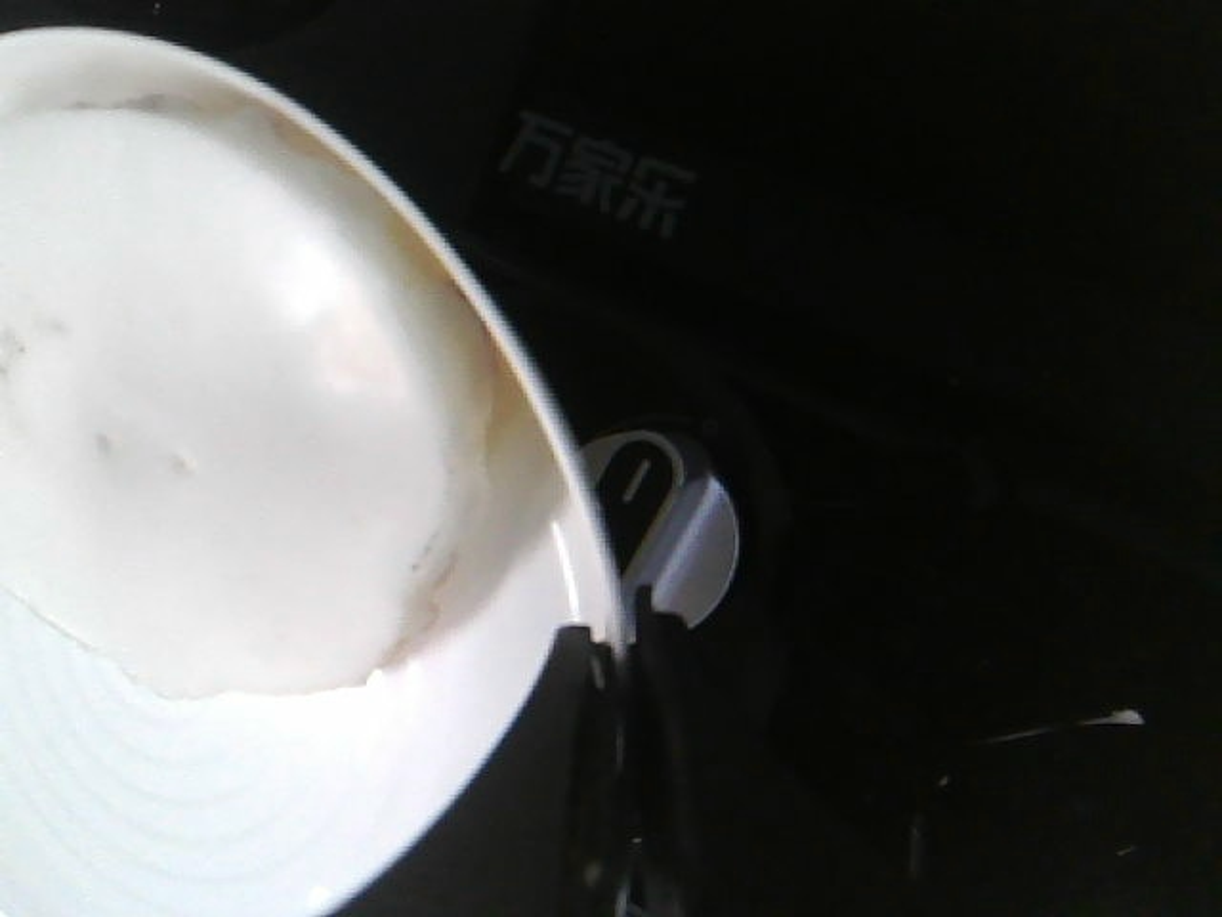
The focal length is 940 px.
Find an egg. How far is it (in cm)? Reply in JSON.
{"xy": [243, 363], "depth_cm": 11.5}
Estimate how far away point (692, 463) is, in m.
0.170
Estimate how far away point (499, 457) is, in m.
0.126
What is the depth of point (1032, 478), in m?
0.181
